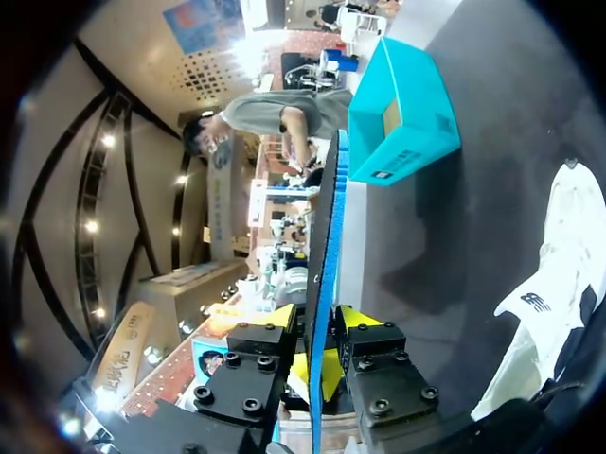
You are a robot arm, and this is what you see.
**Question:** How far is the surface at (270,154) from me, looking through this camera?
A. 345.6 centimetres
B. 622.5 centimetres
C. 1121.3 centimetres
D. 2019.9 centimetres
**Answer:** B

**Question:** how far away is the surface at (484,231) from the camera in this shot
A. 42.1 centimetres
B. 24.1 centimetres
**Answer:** B

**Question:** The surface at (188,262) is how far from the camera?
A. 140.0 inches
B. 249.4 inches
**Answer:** B

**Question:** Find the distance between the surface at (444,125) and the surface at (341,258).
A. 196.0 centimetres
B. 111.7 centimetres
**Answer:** B

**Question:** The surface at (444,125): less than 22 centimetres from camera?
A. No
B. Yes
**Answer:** A

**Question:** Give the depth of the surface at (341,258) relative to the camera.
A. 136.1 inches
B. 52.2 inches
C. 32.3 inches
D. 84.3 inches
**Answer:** B

